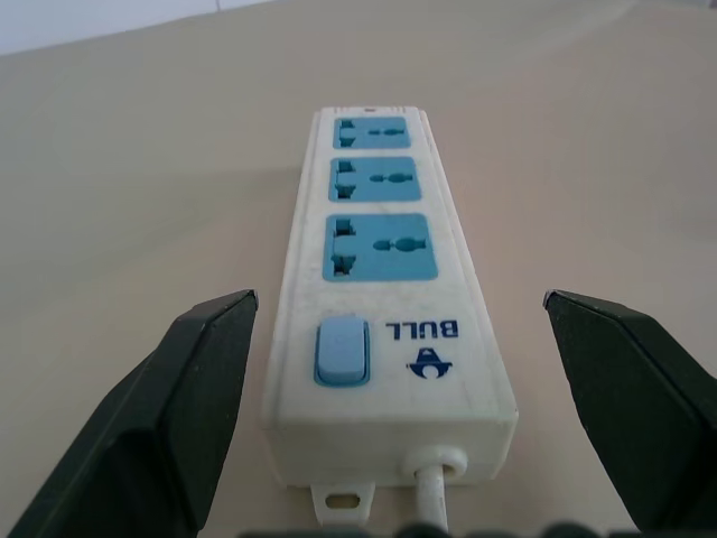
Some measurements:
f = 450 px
(1) Which is less likely to get stuck when fed through a small hole, the power strip or the pale blue switch?
Solution: The pale blue switch.
(2) If a robot planned a grasp for the pale blue switch assuming it was the size of the power strip, would it underestimate or overestimate the object's width?
Solution: Overestimate.
